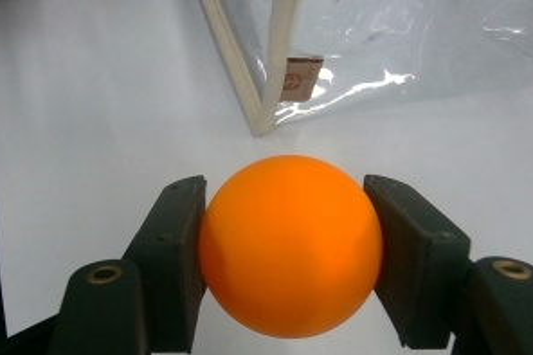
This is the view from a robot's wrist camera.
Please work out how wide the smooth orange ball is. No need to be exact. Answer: about 0.04 meters
